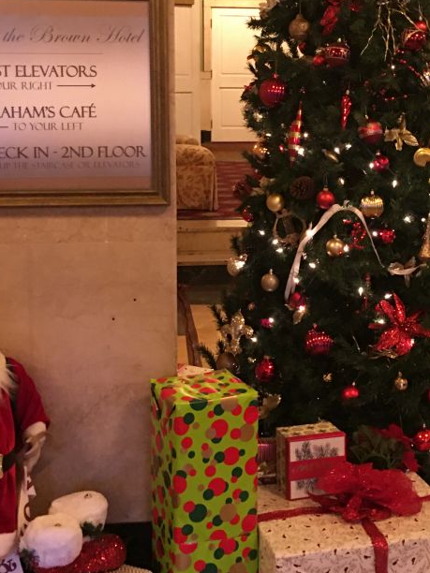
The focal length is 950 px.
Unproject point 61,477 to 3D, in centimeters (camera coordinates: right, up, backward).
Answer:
(-44, -55, -286)

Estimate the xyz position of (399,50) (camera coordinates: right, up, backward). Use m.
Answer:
(0.58, 0.74, -2.91)

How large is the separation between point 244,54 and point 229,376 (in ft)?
33.1

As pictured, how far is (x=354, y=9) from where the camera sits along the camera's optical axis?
2890mm

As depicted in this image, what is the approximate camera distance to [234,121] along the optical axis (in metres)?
12.5

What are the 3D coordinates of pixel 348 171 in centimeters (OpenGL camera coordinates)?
(43, 37, -305)

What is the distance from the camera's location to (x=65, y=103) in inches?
103

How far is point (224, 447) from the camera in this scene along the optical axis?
2507 millimetres

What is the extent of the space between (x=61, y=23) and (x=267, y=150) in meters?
0.88

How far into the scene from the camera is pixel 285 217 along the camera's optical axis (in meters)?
3.10

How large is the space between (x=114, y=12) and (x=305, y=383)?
1.29 m

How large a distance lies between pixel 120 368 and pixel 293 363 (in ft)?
1.97

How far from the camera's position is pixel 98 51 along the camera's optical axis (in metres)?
2.59

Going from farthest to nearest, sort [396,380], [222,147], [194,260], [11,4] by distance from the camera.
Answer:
[222,147] > [194,260] > [396,380] > [11,4]

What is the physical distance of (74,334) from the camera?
2770 mm

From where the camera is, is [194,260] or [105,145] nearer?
[105,145]

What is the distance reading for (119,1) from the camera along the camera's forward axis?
2.57 meters

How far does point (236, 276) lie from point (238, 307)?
0.11 m

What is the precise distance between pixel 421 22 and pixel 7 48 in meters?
1.26

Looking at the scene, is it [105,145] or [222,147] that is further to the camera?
[222,147]

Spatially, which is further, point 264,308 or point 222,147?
point 222,147

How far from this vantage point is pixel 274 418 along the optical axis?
3.21m

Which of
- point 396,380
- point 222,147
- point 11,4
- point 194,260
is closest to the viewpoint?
point 11,4
